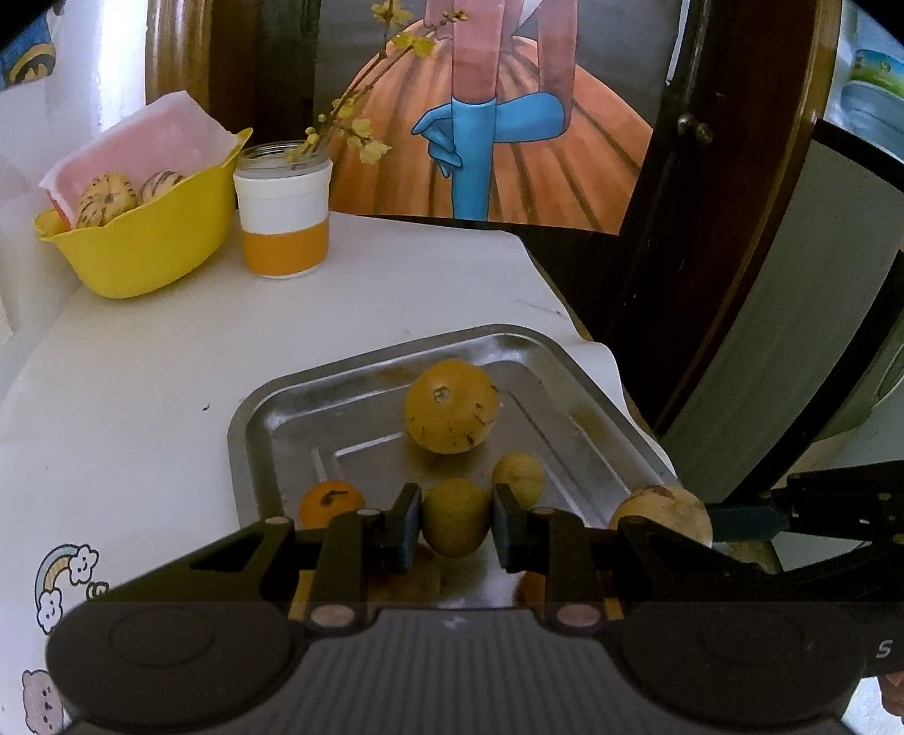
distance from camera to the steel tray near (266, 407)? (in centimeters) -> 21.6 cm
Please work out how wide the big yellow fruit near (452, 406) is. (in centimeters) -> 4.4 cm
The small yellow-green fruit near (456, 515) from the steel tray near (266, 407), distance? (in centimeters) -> 13.7 cm
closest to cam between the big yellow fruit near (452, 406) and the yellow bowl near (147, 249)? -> the big yellow fruit
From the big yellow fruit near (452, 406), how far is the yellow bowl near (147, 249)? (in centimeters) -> 26.1 cm
